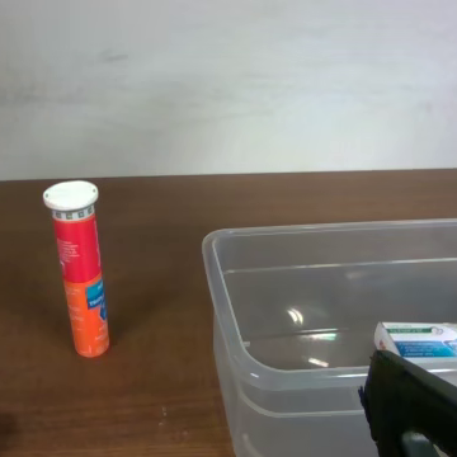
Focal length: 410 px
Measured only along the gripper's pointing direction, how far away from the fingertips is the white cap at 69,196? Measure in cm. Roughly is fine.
roughly 17 cm

